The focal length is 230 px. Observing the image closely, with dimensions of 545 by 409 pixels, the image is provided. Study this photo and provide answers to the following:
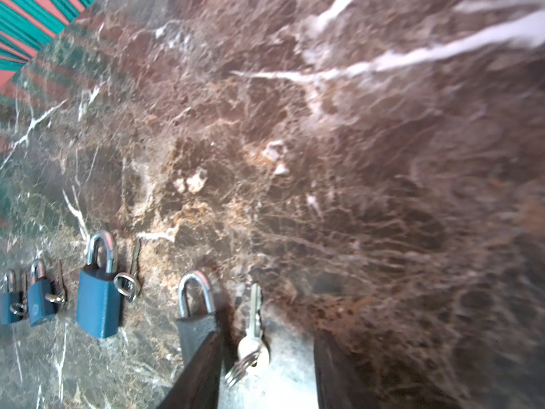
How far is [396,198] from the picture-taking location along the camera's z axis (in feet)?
0.285

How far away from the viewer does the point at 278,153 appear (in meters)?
0.112

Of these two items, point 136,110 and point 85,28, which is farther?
point 85,28

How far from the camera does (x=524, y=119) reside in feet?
0.237

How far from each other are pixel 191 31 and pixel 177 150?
71 mm

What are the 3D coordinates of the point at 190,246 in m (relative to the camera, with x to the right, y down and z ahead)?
(-0.050, 0.024, 0.137)

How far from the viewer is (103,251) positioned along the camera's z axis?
18.6cm

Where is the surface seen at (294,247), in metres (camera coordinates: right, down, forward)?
(0.010, 0.019, 0.105)

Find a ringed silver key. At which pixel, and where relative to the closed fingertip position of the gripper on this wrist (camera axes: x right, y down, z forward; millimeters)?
[253,329], offset (-6, 4, 18)

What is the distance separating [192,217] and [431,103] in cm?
12.5

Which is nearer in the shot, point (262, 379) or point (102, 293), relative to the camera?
point (262, 379)

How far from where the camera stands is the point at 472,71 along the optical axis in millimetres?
79

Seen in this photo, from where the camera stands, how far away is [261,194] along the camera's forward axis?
0.378 feet

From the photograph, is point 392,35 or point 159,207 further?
point 159,207

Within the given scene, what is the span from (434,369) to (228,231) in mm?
99

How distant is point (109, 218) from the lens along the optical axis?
18.4cm

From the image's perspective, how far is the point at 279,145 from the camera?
0.368 ft

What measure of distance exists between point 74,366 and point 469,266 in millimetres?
302
